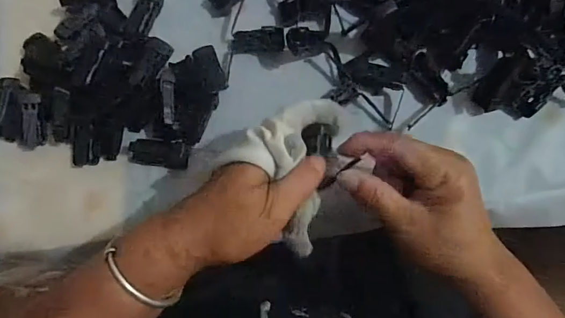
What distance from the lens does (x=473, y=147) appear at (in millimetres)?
351

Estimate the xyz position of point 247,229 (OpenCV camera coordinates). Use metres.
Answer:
(-0.020, 0.041, 0.238)

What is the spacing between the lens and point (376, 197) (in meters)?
0.263

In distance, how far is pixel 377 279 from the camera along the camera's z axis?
451 mm

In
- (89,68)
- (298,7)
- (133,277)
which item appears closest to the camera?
(133,277)

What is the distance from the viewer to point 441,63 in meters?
0.359

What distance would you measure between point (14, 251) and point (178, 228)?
180 mm

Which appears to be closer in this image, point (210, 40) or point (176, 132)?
point (176, 132)

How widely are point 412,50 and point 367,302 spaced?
10.53 inches

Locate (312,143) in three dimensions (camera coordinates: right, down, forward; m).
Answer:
(0.020, -0.010, 0.281)

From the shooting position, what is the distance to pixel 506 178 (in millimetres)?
342

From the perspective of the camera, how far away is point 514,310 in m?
0.262

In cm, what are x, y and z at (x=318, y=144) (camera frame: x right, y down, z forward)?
(2.4, -1.0, 28.2)

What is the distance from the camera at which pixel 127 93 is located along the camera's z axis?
13.77 inches

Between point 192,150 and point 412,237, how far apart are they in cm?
19.1

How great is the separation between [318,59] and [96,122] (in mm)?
200

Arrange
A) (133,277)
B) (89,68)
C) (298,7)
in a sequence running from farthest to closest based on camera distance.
(298,7), (89,68), (133,277)

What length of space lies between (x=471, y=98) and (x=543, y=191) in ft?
0.316

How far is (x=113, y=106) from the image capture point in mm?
349

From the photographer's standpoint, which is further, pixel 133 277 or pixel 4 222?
pixel 4 222

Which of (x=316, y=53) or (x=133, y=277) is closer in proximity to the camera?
(x=133, y=277)

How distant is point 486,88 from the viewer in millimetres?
347

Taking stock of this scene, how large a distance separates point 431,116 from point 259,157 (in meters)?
0.185
